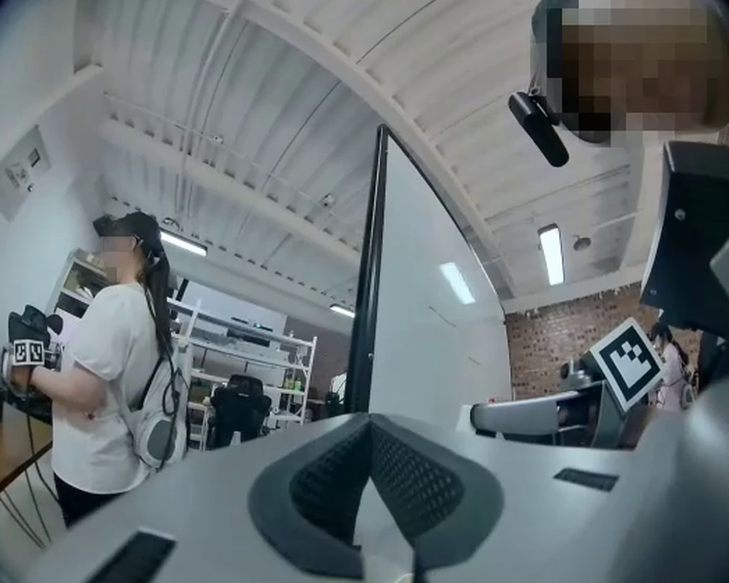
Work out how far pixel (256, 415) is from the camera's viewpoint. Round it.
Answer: 198cm
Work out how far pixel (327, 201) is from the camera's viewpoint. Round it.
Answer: 240cm
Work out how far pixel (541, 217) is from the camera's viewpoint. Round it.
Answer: 218cm
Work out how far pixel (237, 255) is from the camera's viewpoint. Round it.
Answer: 375cm
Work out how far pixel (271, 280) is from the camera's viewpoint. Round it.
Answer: 426cm
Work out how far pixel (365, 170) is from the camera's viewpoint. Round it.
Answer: 205cm
